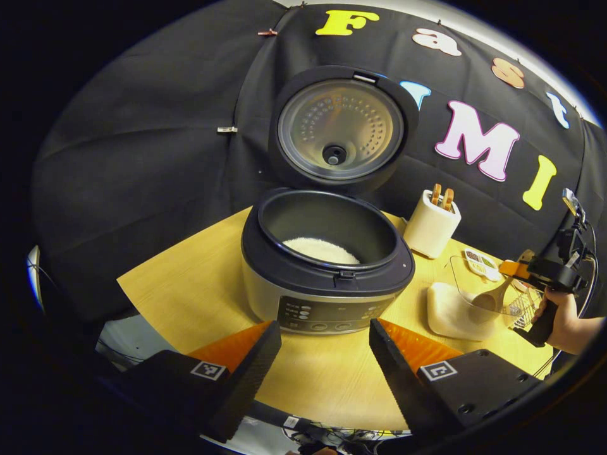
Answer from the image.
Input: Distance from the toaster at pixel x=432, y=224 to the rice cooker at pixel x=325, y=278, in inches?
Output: 16.3 in
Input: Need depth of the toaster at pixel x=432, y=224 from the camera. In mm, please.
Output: 452 mm
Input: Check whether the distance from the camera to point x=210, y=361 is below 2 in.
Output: No
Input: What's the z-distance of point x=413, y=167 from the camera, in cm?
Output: 66.0 cm
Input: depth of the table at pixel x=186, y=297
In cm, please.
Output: 28.0 cm
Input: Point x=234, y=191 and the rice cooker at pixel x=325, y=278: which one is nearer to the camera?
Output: The rice cooker at pixel x=325, y=278
